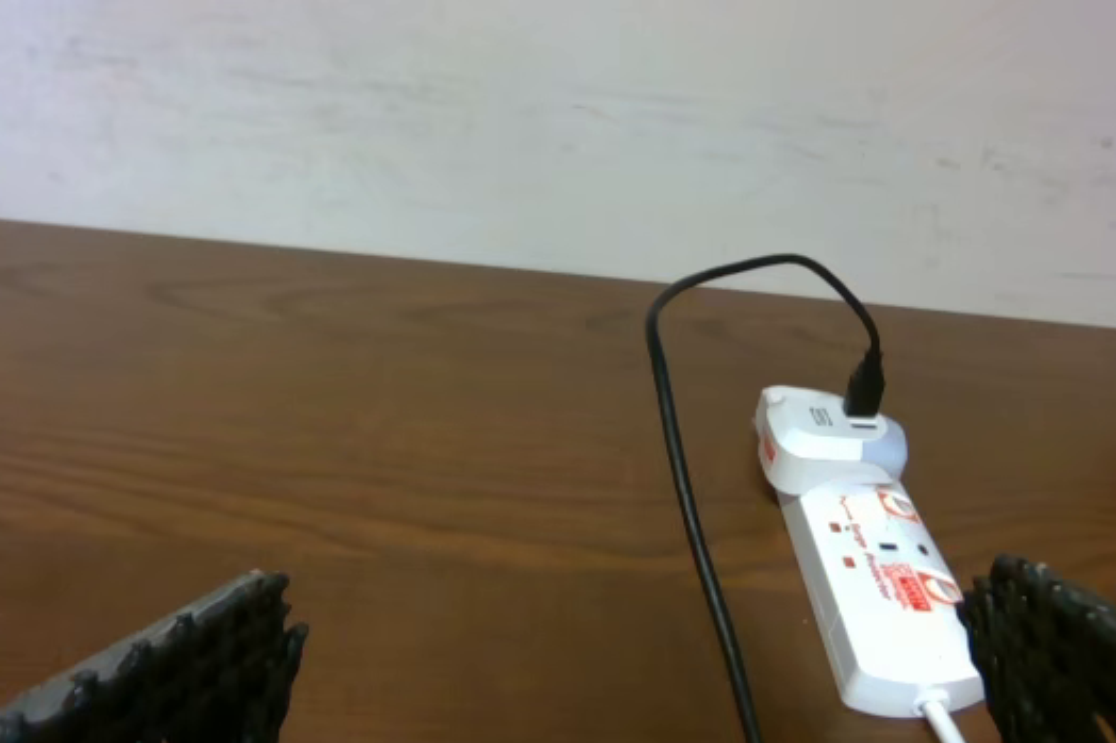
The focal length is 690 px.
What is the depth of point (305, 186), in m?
0.581
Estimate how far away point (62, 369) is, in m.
0.422
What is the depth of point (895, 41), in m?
0.530
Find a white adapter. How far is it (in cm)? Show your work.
Pixel: (835, 456)
Edge pixels: (815, 393), (924, 713)
Apparent size = sqrt((924 - 815)**2 + (713 - 393)**2) = 338 px
Actual size ~ 15.8 cm
Depth = focal length * actual size / apparent size = 690 * 15.8 / 338 = 32.3 cm
